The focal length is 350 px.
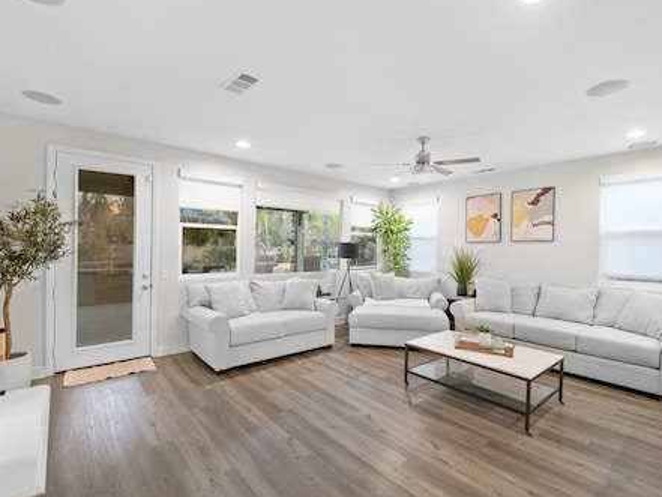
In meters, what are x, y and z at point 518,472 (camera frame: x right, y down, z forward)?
(1.14, 1.35, 2.03)

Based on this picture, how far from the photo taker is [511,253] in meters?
5.16

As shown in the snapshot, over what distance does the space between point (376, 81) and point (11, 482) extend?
332 cm

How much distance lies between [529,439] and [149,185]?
4.46 meters

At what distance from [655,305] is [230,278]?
4.91m

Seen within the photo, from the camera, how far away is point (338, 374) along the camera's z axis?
364 cm

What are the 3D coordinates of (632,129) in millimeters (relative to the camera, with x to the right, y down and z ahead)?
(2970, -1158, 3299)

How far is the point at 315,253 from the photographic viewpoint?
589 cm

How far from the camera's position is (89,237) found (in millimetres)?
3887

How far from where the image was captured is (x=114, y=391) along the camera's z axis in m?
3.25

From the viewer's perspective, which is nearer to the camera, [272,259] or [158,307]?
[158,307]

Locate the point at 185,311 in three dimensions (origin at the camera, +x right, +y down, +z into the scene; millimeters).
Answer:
(-1735, 767, 4273)

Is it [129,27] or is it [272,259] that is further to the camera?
[272,259]

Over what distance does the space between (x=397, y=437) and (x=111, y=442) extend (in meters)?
1.95

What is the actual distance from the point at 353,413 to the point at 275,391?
0.82m

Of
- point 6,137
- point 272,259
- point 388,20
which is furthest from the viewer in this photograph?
point 272,259

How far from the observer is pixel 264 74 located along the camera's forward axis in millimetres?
2505

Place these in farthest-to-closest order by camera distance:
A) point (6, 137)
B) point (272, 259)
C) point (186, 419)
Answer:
point (272, 259) > point (6, 137) > point (186, 419)

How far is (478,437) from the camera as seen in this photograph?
94.7 inches

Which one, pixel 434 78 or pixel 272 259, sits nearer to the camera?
pixel 434 78

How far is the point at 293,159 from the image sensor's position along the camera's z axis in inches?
191

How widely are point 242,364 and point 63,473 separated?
183 centimetres

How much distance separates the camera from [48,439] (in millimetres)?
2456
